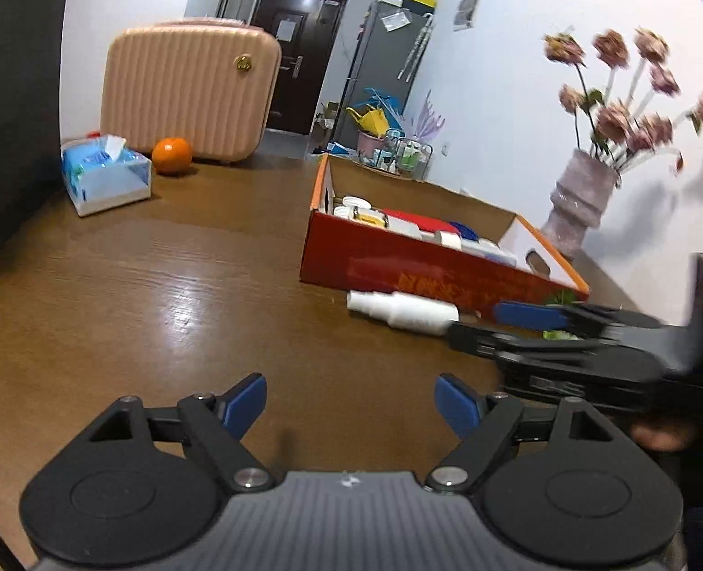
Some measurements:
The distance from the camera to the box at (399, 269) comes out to 30.0 cm.
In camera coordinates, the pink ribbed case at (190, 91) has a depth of 42.7 cm.
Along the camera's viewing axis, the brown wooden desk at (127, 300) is 22.5 cm out.
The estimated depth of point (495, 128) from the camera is 137.4 cm.
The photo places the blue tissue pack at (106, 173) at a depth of 29.8 cm.
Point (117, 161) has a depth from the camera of 30.7 cm.
